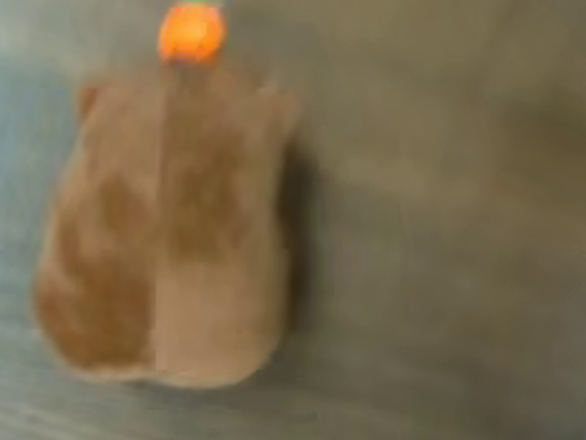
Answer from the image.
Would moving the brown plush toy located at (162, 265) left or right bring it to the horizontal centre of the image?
Right.
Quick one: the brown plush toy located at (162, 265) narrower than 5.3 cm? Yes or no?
No.
